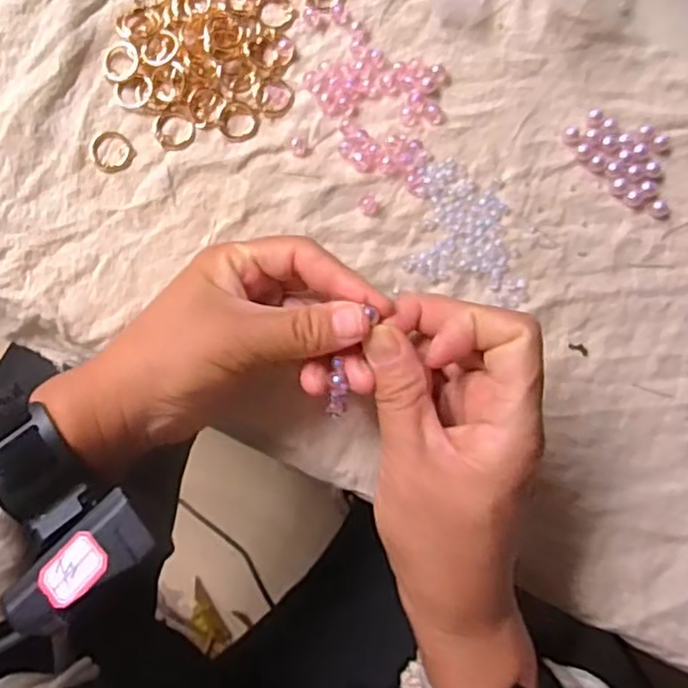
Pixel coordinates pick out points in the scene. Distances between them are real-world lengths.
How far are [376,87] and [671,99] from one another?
173 millimetres

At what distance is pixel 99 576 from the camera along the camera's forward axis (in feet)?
0.93

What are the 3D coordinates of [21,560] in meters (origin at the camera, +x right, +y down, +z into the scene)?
(-0.141, 0.092, 0.292)

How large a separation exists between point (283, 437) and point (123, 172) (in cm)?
16.6

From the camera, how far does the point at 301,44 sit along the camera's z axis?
1.185 ft

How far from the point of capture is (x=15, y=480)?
0.28m

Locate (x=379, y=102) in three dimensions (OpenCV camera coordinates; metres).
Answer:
(0.020, -0.139, 0.372)

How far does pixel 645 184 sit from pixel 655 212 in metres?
0.02

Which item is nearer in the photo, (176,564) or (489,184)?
(489,184)

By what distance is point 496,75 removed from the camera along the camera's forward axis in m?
0.39

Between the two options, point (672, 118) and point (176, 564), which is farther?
point (176, 564)

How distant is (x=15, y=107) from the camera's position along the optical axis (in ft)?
1.06

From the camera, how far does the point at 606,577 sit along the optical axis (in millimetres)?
406

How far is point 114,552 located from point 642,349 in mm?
294

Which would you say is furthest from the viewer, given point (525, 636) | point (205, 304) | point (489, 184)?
point (489, 184)

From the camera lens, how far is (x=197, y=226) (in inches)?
13.87

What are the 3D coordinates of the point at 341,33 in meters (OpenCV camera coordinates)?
(-0.001, -0.181, 0.367)

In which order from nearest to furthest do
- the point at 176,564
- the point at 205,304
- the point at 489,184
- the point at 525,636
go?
the point at 205,304, the point at 525,636, the point at 489,184, the point at 176,564

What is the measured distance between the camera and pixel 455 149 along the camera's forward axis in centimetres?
38.2

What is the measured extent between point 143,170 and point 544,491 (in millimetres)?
275

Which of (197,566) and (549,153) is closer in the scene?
(549,153)

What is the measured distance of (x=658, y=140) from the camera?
400 mm

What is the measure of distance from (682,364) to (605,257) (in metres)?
0.07
